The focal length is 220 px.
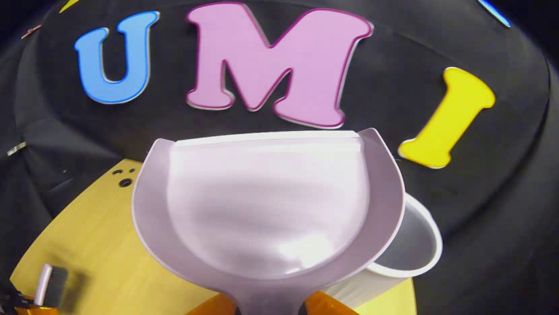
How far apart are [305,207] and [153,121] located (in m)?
0.487

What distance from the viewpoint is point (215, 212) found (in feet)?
0.537

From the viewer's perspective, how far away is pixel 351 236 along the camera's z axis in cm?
15.1

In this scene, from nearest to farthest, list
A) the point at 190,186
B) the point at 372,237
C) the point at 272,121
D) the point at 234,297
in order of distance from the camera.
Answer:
the point at 234,297, the point at 372,237, the point at 190,186, the point at 272,121

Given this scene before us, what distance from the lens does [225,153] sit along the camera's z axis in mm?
186

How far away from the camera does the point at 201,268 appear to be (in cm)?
12.7

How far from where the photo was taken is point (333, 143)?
0.189 meters

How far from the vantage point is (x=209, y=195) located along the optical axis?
0.559 feet

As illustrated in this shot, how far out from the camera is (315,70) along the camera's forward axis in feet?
1.186

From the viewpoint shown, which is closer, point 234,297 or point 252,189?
point 234,297

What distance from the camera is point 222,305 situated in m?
0.089

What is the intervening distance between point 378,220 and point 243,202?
0.107 metres

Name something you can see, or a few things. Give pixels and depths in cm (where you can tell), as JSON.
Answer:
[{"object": "dustpan", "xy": [269, 207], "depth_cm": 16.6}, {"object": "garbage bin", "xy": [411, 247]}]

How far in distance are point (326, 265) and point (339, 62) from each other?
1.180 feet

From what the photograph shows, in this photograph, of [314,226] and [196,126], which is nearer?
[314,226]

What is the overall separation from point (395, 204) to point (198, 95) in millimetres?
419

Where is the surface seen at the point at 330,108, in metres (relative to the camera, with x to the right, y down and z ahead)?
(0.099, -0.110, 0.406)

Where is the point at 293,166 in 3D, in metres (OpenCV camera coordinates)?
(0.012, 0.008, 0.180)
